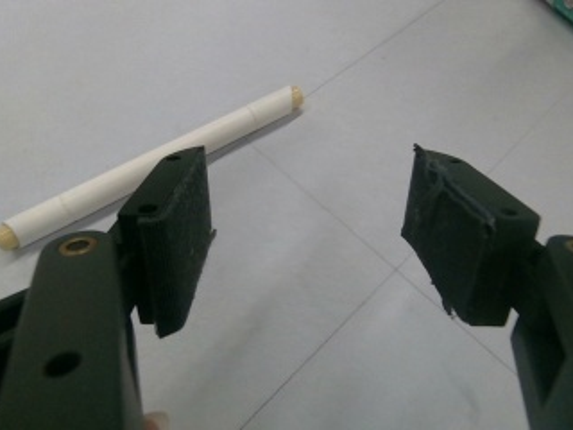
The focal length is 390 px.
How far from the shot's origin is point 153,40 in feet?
0.74

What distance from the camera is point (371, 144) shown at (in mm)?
187

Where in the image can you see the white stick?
[145,167]

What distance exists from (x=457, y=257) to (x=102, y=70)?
20.8 cm

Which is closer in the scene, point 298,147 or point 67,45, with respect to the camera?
point 298,147

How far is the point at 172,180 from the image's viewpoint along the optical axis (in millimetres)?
90

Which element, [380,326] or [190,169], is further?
[380,326]

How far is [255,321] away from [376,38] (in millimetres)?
176

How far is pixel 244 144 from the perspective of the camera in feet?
0.61

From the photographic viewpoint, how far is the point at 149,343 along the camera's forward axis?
0.461 ft

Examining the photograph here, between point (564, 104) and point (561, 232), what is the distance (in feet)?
0.26

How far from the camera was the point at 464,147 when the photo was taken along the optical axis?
186 mm

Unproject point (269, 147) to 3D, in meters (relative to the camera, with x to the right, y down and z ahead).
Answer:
(-0.008, -0.032, 0.186)

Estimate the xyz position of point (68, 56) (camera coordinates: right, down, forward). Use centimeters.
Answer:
(-12.4, -9.0, 21.9)

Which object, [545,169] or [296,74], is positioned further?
[296,74]

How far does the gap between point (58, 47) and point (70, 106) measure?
0.05 meters

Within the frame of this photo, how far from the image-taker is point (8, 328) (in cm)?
6.9

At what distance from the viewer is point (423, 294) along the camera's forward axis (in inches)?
5.90
